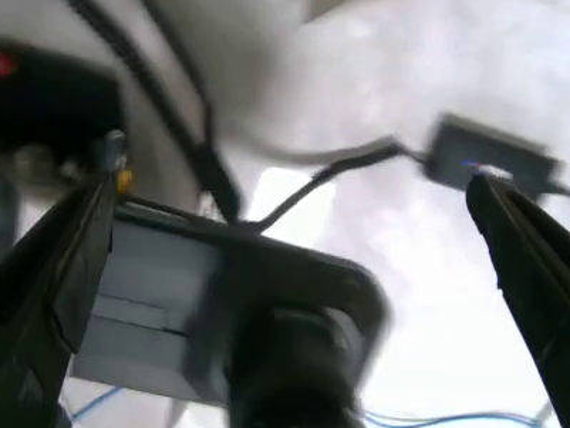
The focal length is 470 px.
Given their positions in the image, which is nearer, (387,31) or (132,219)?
(132,219)

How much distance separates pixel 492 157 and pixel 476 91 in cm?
10.9

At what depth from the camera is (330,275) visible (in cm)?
34.9

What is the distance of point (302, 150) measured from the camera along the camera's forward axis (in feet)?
2.568

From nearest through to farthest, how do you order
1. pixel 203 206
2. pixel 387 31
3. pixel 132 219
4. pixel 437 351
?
1. pixel 132 219
2. pixel 203 206
3. pixel 387 31
4. pixel 437 351

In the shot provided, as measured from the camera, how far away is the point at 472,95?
765mm

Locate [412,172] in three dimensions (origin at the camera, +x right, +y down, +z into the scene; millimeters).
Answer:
(216, -71, 803)

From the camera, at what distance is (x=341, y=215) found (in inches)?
32.54

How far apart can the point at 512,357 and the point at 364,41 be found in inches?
26.64

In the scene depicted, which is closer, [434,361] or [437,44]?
[437,44]

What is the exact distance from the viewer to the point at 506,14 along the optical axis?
726mm

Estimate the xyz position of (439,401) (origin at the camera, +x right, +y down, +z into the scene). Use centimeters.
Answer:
(31.5, 38.3, 98.2)

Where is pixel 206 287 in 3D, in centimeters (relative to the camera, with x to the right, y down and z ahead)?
(-5.8, 5.4, 34.5)

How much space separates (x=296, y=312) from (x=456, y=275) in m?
0.609

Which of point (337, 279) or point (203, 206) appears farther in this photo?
point (203, 206)

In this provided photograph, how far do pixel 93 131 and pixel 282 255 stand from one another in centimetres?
28.8

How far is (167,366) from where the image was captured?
1.204ft

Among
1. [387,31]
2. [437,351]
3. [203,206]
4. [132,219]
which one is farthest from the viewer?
[437,351]

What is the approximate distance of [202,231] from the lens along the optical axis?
331 mm

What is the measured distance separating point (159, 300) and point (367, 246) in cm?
55.5

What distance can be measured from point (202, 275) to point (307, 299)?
80 millimetres

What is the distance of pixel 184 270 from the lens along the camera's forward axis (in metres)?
0.340

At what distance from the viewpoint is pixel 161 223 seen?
0.328 m
